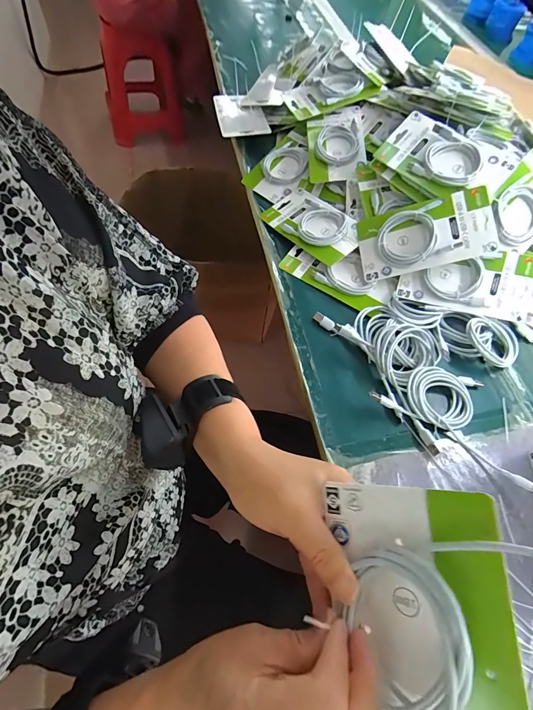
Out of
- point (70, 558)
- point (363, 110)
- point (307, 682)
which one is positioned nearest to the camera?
point (307, 682)

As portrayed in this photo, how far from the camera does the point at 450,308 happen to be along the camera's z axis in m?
0.525

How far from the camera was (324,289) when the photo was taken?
1.822 ft

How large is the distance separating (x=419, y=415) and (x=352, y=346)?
0.425ft

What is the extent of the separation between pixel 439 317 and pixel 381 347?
113mm

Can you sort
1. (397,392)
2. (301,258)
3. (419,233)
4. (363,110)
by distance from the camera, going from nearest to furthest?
(397,392) < (419,233) < (301,258) < (363,110)

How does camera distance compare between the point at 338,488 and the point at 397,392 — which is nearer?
the point at 338,488

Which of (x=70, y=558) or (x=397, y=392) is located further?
(x=397, y=392)

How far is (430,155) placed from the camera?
537 mm

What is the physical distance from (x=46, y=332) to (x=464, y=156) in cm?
60.8

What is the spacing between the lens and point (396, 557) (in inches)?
7.35

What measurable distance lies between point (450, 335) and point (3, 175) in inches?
21.01

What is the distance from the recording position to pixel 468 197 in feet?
1.692

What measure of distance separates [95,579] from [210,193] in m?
1.750

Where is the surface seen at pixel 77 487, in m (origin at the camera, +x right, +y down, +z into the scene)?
(-0.133, 0.094, 0.237)

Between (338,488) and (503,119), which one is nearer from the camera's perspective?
(338,488)

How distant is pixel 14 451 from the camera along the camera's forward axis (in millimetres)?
169

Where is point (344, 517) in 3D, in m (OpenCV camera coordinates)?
(0.051, 0.108, 0.225)

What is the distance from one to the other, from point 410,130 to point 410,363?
38.2 centimetres

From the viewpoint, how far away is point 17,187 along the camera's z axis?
0.189 meters

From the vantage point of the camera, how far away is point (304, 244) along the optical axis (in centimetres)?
58.3

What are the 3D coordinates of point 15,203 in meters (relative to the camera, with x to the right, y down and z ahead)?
(-0.137, -0.082, 0.191)

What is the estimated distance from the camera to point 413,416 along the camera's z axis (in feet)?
1.463
